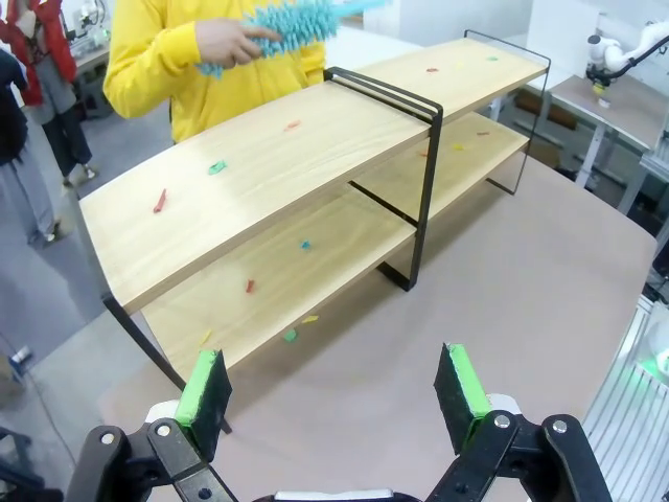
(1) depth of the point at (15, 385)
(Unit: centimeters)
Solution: 126.1 centimeters
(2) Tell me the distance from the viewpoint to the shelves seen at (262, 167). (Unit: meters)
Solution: 0.372 meters
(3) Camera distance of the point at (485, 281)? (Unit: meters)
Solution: 0.681 meters
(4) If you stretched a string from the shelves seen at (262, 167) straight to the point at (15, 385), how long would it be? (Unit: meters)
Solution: 1.778 meters
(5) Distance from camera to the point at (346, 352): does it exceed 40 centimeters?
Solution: yes
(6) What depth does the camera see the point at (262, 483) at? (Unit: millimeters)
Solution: 470 millimeters
